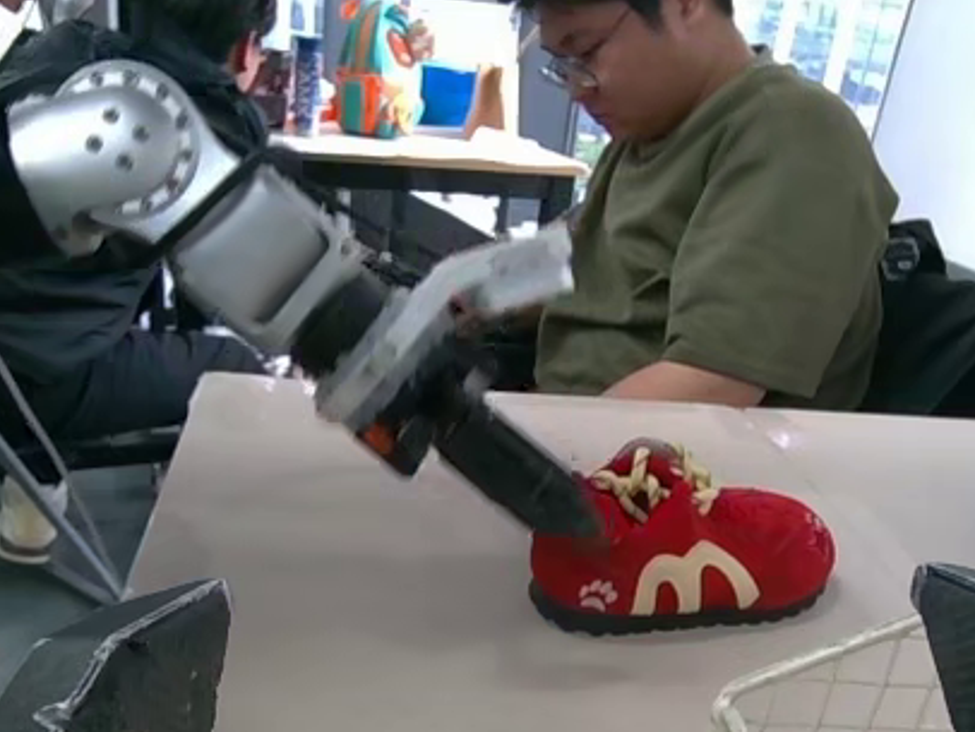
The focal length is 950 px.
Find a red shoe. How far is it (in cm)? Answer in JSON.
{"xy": [695, 553], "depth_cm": 39.7}
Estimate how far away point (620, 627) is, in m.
0.406
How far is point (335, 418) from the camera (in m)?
0.366
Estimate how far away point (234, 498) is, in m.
0.488
